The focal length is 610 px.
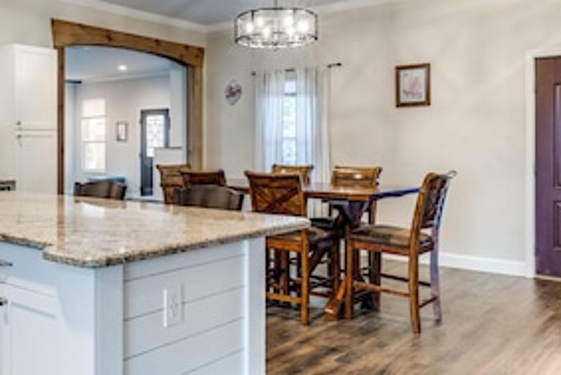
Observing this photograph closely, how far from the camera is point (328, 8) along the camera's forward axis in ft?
22.0

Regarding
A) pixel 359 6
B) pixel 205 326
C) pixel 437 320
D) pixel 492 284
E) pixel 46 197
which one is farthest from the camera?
pixel 359 6

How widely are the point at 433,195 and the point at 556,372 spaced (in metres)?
1.22

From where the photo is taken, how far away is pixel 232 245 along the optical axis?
215 cm

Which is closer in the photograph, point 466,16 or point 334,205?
point 334,205

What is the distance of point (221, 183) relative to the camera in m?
4.80

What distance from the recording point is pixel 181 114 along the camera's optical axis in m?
7.87

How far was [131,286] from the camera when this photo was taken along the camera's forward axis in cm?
175

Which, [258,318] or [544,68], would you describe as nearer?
[258,318]

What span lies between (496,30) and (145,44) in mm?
3591

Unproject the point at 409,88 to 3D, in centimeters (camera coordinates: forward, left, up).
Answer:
(635, -125, 101)

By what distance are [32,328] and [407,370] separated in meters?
2.19

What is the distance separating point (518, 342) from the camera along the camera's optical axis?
4.01 meters

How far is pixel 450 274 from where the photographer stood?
592cm

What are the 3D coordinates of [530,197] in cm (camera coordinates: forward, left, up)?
(586, -215, -7)

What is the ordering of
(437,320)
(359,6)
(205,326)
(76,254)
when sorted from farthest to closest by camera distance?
(359,6)
(437,320)
(205,326)
(76,254)

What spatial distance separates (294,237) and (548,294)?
2307mm

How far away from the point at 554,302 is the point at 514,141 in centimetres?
153

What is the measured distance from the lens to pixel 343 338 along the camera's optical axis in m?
3.93

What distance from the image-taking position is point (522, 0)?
5796 millimetres

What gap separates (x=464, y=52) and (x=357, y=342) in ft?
11.1

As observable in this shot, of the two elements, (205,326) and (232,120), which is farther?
(232,120)

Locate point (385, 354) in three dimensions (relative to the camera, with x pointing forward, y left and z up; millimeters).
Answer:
(3666, -565, -936)
